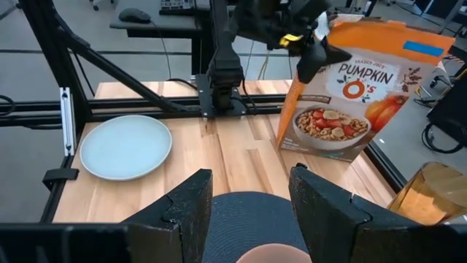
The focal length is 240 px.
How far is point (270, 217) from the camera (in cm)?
46.7
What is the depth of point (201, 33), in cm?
98.3
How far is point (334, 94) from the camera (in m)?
0.466
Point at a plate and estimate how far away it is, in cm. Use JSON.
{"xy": [127, 145], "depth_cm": 55.5}
